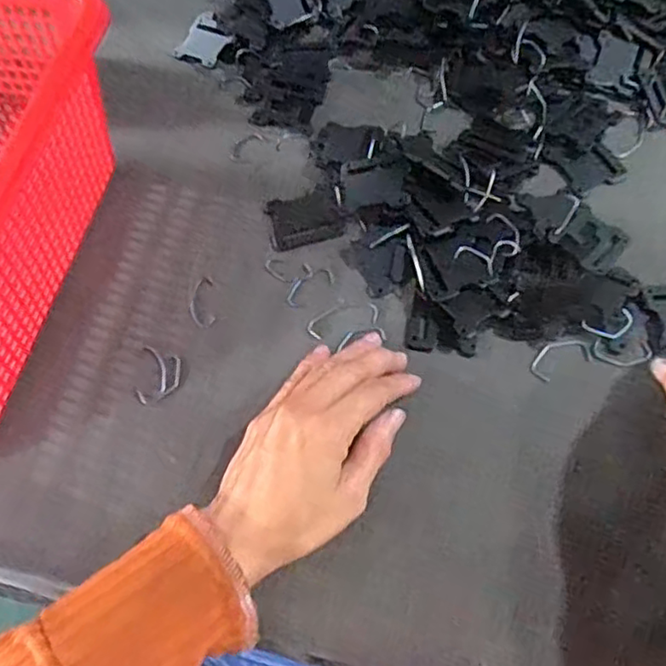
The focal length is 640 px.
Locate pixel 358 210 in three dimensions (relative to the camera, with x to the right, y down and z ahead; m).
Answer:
(0.018, -0.084, 0.442)

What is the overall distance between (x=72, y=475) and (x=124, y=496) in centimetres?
3.4

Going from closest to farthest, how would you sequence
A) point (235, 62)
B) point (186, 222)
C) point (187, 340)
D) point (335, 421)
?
point (335, 421)
point (187, 340)
point (186, 222)
point (235, 62)

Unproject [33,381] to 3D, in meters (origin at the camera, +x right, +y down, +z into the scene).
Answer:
(-0.189, 0.031, 0.404)

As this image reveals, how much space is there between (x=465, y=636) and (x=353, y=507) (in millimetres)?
87

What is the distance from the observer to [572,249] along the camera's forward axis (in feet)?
1.354

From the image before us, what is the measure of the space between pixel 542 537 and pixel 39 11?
43.3cm

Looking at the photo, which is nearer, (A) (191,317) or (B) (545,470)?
(B) (545,470)

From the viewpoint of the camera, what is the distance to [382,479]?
36.6 cm

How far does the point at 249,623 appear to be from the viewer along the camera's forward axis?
30.6 cm

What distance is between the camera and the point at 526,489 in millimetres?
358

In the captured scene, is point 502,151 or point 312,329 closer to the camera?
point 312,329

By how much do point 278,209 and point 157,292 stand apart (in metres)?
0.103

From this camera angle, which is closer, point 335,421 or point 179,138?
point 335,421

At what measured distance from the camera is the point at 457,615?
0.332 meters

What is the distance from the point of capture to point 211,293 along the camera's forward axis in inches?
16.92

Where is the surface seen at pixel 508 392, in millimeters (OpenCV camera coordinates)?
(106, 36, 386)

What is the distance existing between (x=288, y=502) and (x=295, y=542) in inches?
0.78

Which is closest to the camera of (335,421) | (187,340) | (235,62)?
(335,421)

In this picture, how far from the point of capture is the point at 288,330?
410 millimetres

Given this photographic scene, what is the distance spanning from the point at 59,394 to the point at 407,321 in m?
0.222

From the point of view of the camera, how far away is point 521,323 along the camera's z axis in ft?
1.299

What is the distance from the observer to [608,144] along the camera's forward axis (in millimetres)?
468
